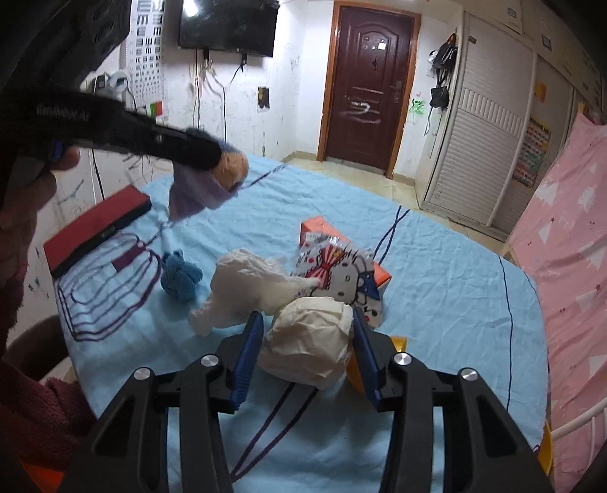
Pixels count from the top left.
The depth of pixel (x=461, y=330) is 0.5 ft.
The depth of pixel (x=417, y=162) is 7.2 ft.
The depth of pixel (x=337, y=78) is 6.3 ft.
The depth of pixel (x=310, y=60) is 5.9 ft.
